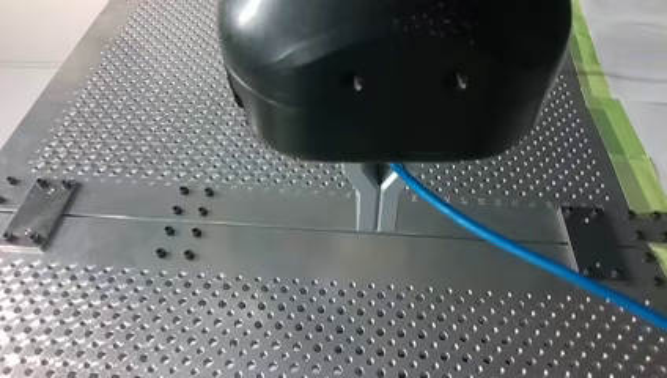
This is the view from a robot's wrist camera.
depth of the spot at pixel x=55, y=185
About 0.575 m.
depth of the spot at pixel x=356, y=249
About 0.526 m.
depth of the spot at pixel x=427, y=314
About 0.477 m.
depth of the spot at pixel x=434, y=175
About 0.597 m.
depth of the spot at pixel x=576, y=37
About 0.801 m.
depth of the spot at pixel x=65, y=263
About 0.510 m.
